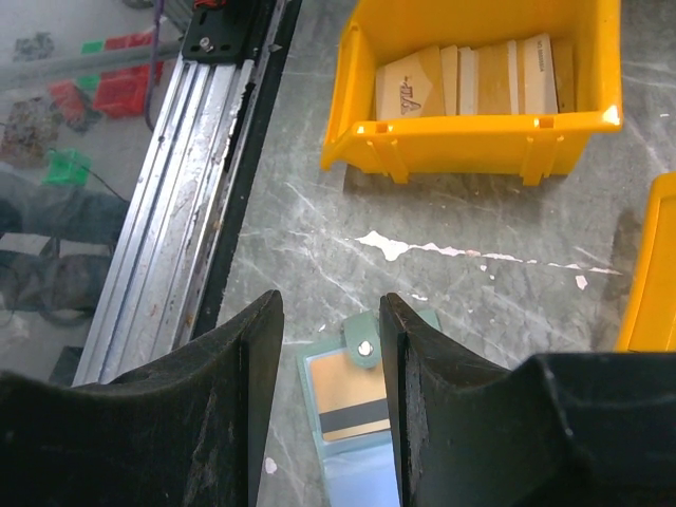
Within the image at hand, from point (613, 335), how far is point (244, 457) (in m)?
0.238

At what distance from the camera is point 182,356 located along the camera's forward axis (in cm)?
8.6

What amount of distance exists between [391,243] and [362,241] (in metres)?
0.022

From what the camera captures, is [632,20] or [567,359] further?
[632,20]

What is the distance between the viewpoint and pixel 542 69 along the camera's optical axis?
0.278 meters

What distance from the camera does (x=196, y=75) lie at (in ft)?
1.328

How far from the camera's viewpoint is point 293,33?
0.387m

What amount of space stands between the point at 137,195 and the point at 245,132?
0.118 metres

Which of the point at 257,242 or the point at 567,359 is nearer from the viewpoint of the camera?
the point at 567,359

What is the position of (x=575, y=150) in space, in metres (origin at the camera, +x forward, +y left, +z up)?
(0.235, -0.130, 0.057)

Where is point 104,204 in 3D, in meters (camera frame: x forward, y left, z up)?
(0.495, 0.290, 0.055)

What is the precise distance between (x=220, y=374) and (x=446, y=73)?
285 millimetres

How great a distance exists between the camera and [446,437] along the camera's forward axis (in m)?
0.068

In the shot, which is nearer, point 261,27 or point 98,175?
point 261,27

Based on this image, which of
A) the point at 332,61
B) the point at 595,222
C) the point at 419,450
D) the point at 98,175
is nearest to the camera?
the point at 419,450

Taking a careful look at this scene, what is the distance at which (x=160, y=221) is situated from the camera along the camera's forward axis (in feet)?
1.222

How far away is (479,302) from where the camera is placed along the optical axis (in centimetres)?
27.8

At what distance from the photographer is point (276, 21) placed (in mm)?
396

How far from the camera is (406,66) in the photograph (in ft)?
1.051

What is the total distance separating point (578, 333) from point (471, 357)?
208 mm

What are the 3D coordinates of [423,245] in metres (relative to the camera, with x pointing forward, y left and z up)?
(0.298, -0.055, 0.004)

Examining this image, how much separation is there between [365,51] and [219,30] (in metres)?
0.170

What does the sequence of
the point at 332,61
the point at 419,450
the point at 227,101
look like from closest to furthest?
1. the point at 419,450
2. the point at 332,61
3. the point at 227,101
